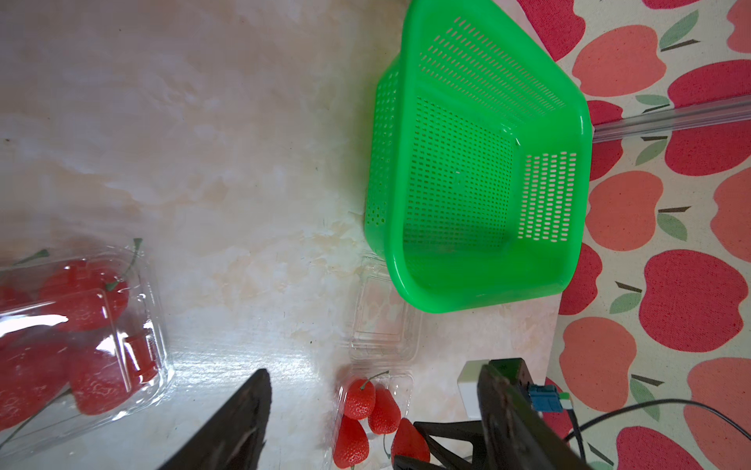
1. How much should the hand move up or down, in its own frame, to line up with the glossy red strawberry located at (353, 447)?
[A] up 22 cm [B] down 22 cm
B
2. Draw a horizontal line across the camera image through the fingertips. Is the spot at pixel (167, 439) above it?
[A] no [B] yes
A
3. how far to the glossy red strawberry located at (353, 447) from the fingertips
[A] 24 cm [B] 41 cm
A
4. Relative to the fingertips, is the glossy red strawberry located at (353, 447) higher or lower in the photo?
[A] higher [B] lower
B
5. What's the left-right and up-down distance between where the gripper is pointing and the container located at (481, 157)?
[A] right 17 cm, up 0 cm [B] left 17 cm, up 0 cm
A
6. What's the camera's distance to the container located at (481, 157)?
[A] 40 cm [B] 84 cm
A
